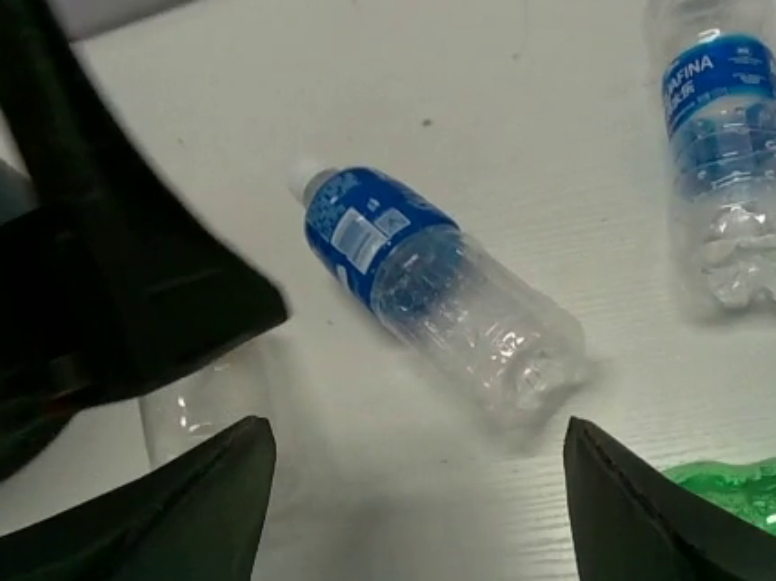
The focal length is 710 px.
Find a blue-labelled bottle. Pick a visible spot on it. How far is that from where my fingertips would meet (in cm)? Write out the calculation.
Where the fingertips would meet: pixel (417, 438), depth ≈ 14.9 cm
Blue-labelled bottle: pixel (506, 347), depth ≈ 34.8 cm
Forward = object depth - fingertip depth = 34.8 - 14.9 = 19.9 cm
Right of the fingertips ≈ 3.5 cm
Down from the fingertips ≈ -2.2 cm
Straight-line distance = √(forward² + right² + down²) = √(19.9² + 3.5² + (-2.2)²) = 20.3 cm
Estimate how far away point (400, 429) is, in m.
0.38
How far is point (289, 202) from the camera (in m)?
0.48
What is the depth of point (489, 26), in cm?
48.6
